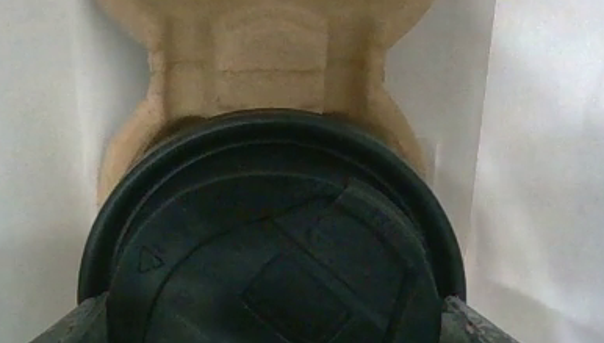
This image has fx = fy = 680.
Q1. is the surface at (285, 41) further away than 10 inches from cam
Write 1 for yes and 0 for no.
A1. 0

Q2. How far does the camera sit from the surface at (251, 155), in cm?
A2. About 13.7 centimeters.

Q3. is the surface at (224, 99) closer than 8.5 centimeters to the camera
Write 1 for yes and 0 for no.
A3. 0

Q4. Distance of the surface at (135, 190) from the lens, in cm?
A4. About 14.0 centimeters.

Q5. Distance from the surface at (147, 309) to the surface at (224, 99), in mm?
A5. About 60 millimeters.

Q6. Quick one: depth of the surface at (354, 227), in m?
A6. About 0.134 meters.

